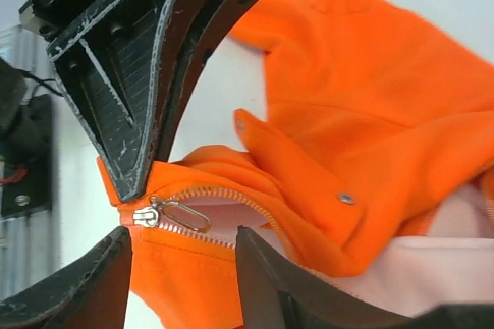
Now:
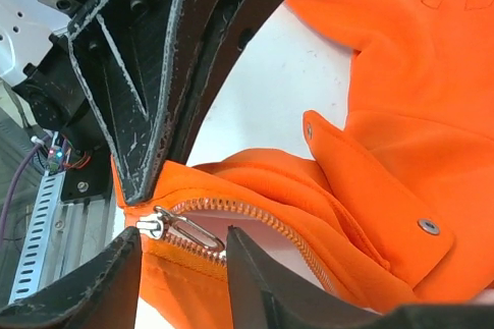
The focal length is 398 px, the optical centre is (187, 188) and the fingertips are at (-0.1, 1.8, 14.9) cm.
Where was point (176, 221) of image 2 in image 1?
[169, 209]
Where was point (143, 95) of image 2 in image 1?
[128, 107]
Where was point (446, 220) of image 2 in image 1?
[357, 191]
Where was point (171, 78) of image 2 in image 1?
[157, 92]
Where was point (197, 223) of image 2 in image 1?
[190, 207]
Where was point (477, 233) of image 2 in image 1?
[381, 197]
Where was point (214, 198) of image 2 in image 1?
[201, 187]
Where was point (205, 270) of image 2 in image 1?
[195, 249]
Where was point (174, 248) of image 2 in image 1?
[168, 233]
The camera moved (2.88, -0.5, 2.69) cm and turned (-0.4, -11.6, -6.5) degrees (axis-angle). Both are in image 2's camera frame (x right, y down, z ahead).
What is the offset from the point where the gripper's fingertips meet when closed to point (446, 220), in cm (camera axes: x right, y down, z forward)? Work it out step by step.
Same point in image 1: (357, 191)
Lens distortion: small, but there's too little parallax to triangulate reliably
Depth by eye: about 29.3 cm
Right of the camera: about 19.3 cm
Down from the camera: about 2.4 cm
From the fingertips = (right, down, depth) - fingertips = (19.3, 2.4, 29.3) - (-0.1, 1.8, 14.9) = (19.4, 0.6, 14.4) cm
Between the fingers? no
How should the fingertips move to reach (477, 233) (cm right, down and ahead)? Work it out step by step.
Same point in image 1: (381, 197)
Lens distortion: small, but there's too little parallax to triangulate reliably
Depth by eye: about 27.5 cm
Right of the camera: about 20.3 cm
Down from the camera: about 3.2 cm
From the fingertips = (right, down, depth) - fingertips = (20.3, 3.2, 27.5) - (-0.1, 1.8, 14.9) = (20.4, 1.4, 12.6) cm
Between the fingers? no
